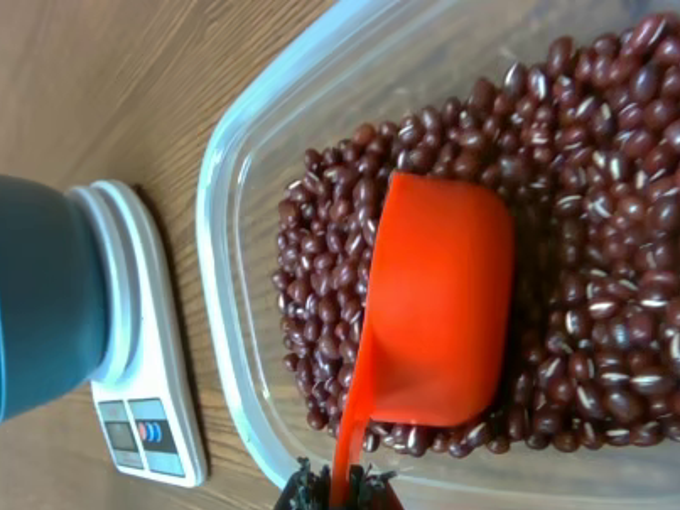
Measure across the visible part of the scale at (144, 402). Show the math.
True size ≈ 21.4 cm
Opposite edges: (100, 180), (159, 480)
Size in the image = sqrt((159 - 100)^2 + (480 - 180)^2) = 306 px
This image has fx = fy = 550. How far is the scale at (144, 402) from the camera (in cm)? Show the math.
Depth = focal length * true size / size in the image = 550 * 21.4 / 306 = 38.5 cm
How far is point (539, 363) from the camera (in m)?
0.125
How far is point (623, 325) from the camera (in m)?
0.116
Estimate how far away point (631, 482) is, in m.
0.153
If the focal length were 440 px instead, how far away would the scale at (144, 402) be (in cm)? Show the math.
Depth = focal length * true size / size in the image = 440 * 21.4 / 306 = 30.8 cm
